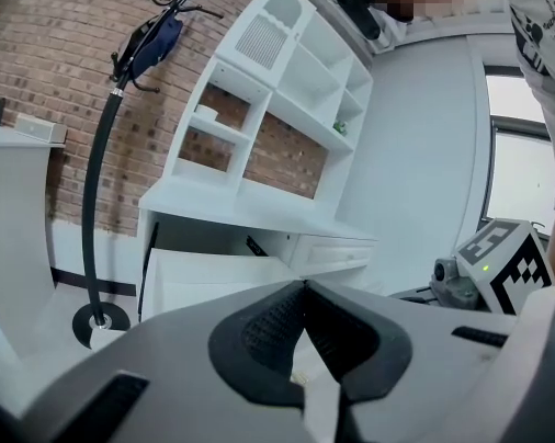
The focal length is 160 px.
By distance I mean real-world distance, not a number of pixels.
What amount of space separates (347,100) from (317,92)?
0.723ft

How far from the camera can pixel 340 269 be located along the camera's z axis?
0.69 meters

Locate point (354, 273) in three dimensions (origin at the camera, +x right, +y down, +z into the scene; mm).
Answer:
(473, 339, 961)

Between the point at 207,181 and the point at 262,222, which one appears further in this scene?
the point at 207,181

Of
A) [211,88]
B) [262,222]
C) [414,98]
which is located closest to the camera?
[262,222]

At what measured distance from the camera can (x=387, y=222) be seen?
43.01 inches

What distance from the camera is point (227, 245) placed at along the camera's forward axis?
96.0cm

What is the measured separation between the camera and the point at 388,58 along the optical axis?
1.03 metres

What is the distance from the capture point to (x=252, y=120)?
706 mm

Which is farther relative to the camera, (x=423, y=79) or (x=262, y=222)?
(x=423, y=79)

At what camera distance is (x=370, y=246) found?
78.7cm

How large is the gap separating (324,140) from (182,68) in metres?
0.99

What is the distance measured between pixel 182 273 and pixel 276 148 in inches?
37.32

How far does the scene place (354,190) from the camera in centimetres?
133.8

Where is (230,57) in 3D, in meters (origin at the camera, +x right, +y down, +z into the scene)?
(-0.211, -0.629, 0.470)

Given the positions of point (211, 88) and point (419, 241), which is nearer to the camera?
point (211, 88)

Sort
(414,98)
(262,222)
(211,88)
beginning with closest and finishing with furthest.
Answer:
(262,222)
(211,88)
(414,98)

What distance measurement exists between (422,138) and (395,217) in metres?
0.67

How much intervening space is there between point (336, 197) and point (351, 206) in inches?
13.03

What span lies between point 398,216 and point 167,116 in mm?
1588

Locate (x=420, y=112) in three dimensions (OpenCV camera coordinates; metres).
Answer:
(1.136, -0.865, 0.863)

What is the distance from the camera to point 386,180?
1.11m

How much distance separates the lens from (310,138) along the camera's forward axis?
1172mm
